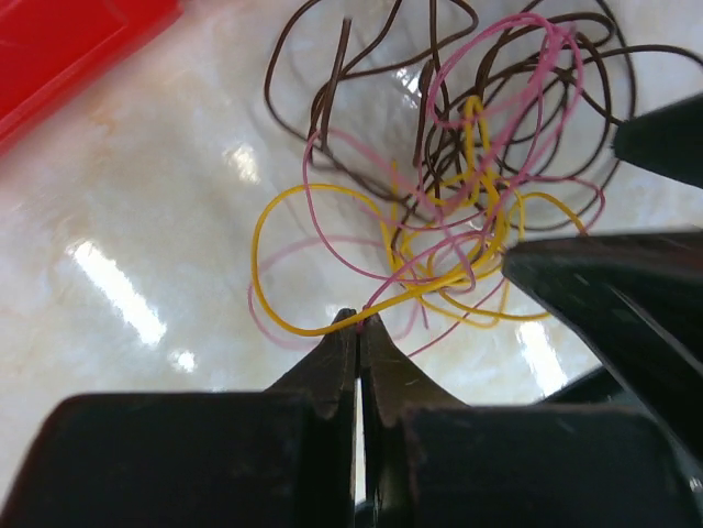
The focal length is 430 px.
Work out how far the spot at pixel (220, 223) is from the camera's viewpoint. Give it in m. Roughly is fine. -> 0.17 metres
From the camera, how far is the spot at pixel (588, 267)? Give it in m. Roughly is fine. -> 0.10 metres
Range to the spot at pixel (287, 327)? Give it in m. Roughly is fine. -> 0.18 metres
